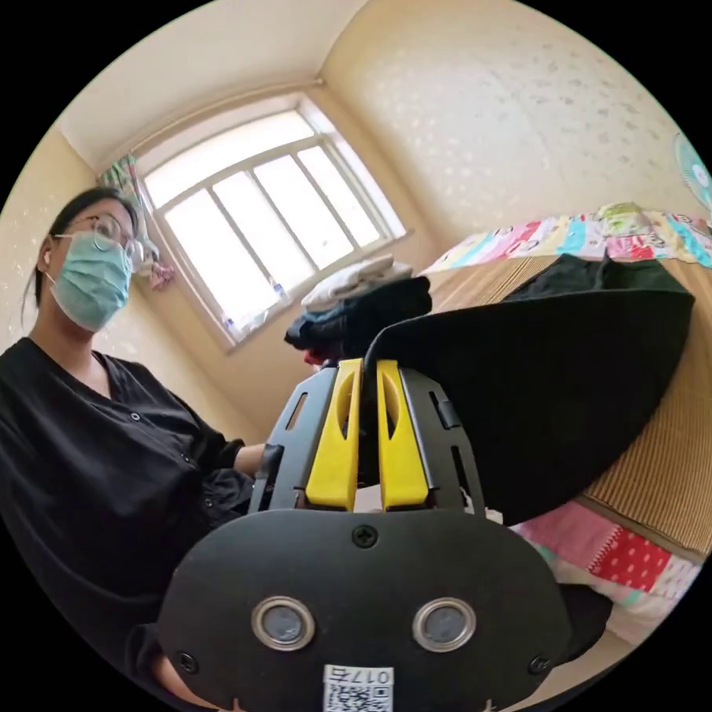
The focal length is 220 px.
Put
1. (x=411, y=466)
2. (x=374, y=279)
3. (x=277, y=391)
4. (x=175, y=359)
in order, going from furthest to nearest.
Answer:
(x=277, y=391) > (x=175, y=359) > (x=374, y=279) > (x=411, y=466)

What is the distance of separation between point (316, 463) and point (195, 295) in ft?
6.333

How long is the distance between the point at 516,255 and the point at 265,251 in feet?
6.062

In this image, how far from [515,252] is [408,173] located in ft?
5.024

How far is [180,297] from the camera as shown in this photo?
4.606ft

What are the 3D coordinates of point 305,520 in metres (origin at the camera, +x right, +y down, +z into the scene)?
(-0.013, 0.041, 0.045)

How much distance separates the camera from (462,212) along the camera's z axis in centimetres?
155.2

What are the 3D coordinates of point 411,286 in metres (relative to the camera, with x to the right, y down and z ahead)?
(0.173, -0.217, 0.651)

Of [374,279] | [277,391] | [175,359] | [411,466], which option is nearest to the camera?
[411,466]

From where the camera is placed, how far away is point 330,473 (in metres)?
0.063

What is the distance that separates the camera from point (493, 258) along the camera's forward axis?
92.7cm

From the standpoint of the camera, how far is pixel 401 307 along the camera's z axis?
2.105 ft

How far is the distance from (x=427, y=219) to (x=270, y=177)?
1601 mm

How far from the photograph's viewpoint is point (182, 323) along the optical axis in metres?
1.437

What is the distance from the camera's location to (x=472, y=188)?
51.84 inches

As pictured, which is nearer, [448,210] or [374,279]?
[374,279]

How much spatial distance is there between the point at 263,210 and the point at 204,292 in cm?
89.1

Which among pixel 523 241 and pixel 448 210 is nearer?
pixel 523 241

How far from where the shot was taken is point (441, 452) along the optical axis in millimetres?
67

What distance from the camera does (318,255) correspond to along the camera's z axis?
1.895 m

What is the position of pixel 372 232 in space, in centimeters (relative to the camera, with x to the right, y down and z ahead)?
(15.9, -126.1, 204.1)

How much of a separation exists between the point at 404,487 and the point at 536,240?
137.1cm
